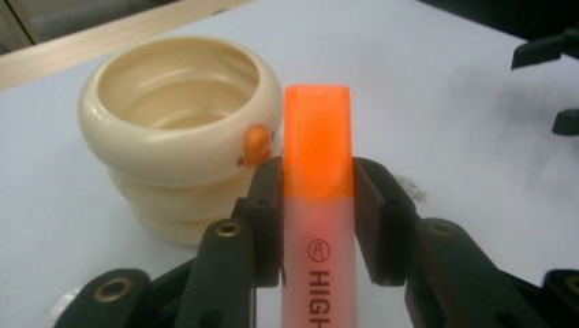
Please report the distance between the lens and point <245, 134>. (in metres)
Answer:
Roughly 0.136m
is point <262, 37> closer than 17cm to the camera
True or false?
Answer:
False
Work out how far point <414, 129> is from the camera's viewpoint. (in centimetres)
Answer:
Roughly 28.9cm
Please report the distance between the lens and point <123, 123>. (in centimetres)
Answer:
Roughly 13.0cm
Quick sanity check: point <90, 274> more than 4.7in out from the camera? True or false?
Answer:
True
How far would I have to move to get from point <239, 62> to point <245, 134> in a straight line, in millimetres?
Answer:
Roughly 64mm
